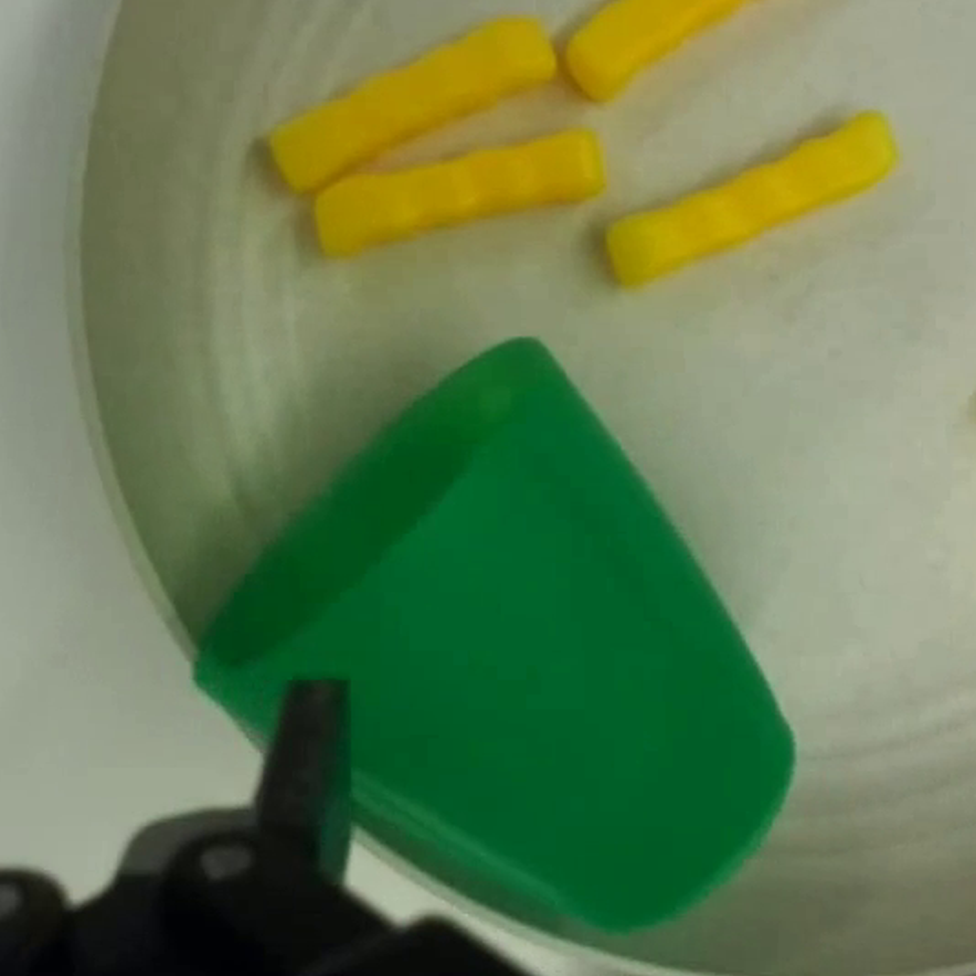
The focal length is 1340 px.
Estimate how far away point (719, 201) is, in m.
0.24
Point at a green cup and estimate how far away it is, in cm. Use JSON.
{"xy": [483, 582], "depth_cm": 19.2}
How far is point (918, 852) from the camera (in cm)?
25.0
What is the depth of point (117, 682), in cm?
26.5
